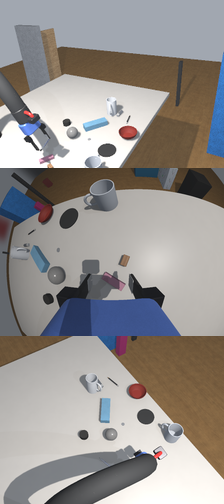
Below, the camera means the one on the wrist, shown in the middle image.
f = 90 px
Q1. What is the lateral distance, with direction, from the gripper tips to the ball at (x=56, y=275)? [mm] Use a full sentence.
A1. The left-right offset of the ball at (x=56, y=275) with respect to the end effector is 179 millimeters to the left.

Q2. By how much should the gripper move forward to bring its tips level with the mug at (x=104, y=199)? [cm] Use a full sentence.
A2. Measured along the approach axis, the fingertips are short of the mug at (x=104, y=199) by 11 centimeters.

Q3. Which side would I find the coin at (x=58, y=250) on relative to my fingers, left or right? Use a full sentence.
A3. Horizontally, the coin at (x=58, y=250) is offset from the gripper to the left.

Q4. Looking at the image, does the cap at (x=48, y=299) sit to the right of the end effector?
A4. no

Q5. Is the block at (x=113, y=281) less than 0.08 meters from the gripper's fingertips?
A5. no

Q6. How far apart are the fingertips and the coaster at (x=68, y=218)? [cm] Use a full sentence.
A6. The coaster at (x=68, y=218) lies roughly 32 centimeters from the fingertips.

